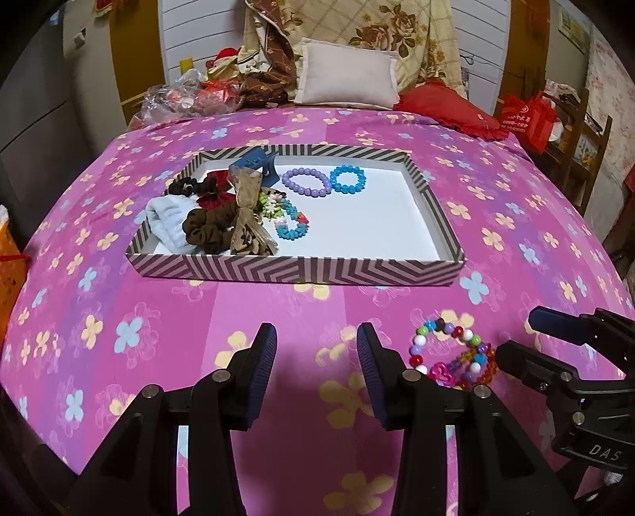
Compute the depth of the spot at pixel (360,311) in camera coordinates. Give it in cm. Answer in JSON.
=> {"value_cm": 20.2}
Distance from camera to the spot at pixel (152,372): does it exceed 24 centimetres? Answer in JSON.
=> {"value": false}
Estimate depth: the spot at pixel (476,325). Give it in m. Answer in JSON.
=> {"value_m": 0.190}
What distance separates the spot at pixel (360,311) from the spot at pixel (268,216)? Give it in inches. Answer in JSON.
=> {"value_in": 5.9}
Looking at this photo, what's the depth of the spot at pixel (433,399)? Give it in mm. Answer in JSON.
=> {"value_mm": 64}
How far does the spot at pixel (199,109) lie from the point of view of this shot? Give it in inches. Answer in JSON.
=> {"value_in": 27.0}
